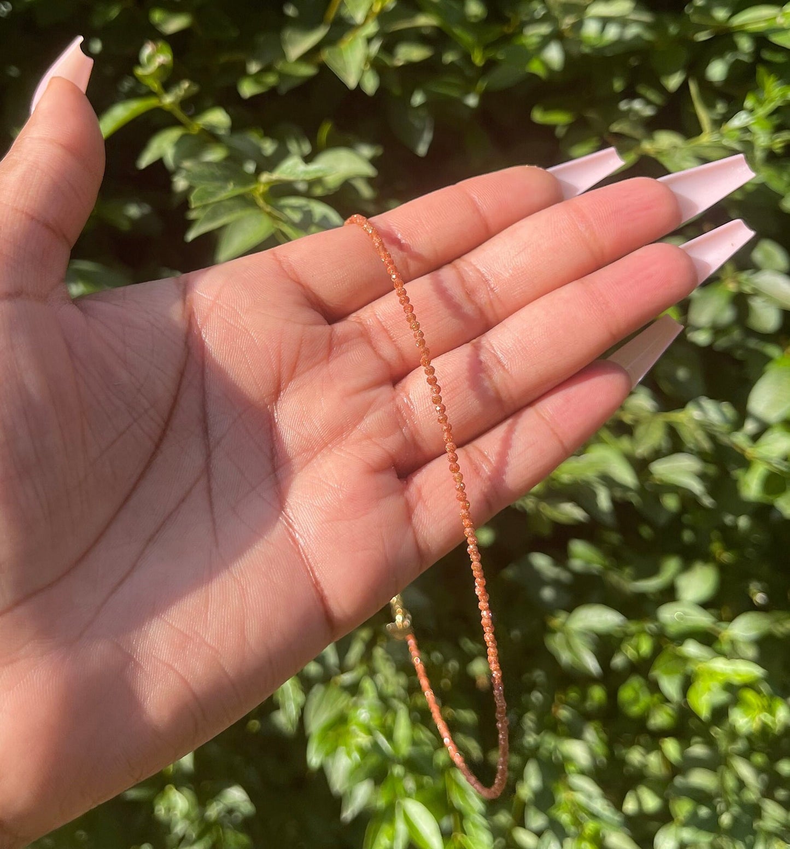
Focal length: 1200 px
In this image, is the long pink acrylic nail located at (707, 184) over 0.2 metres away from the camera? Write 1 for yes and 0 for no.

1

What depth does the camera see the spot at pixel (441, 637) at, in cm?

30.7

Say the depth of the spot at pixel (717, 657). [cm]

27.8

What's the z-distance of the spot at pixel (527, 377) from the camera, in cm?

27.2

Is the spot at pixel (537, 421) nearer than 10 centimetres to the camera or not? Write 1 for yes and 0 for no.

0

